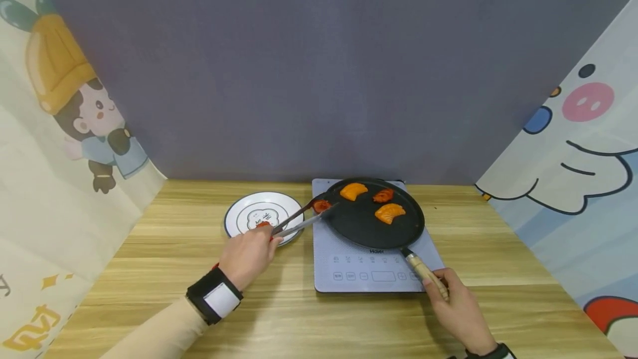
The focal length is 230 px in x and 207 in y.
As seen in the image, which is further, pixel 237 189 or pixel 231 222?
pixel 237 189

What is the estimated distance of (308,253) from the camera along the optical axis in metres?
0.543

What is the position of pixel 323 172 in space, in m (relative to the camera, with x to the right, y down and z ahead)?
(0.020, -0.024, 0.696)

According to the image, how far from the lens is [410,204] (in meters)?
0.615

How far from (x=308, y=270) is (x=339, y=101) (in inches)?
16.74

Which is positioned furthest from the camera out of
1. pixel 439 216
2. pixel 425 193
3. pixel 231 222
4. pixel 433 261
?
pixel 425 193

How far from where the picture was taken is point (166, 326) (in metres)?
0.298

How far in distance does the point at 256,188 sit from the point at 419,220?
0.471m

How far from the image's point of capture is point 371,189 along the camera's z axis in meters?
0.646

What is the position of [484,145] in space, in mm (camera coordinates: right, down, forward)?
(487, -111, 673)

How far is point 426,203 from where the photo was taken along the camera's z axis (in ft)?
2.349

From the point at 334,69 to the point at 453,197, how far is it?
58.0cm

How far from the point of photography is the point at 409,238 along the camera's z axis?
1.771 ft

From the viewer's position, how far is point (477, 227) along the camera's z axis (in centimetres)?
65.7

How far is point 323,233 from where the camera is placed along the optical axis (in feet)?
1.744

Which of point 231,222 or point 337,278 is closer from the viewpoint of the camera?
point 337,278

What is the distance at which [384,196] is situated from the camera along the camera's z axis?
2.028ft

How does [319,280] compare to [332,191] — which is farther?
[332,191]

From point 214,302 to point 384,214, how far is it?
0.406 m

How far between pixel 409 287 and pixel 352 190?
27.8cm

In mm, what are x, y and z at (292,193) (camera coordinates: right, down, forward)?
(-74, 45, 706)

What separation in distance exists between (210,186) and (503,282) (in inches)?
31.33

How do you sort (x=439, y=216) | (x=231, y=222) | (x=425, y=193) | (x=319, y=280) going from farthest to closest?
(x=425, y=193) > (x=439, y=216) > (x=231, y=222) > (x=319, y=280)
